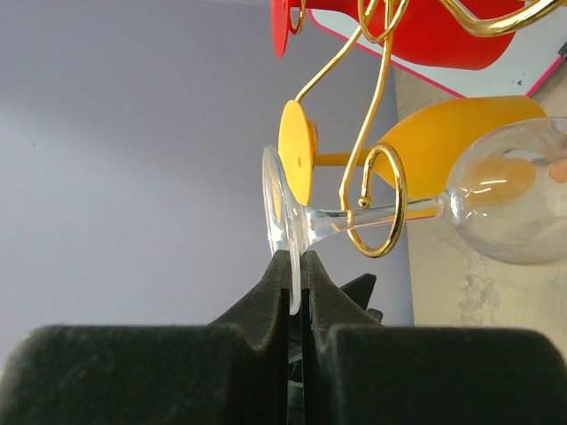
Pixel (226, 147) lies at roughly 0.762 m from the camera.
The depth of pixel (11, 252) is 0.686 m.
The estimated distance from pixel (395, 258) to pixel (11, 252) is 0.722 m.
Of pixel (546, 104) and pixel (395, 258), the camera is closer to pixel (546, 104).
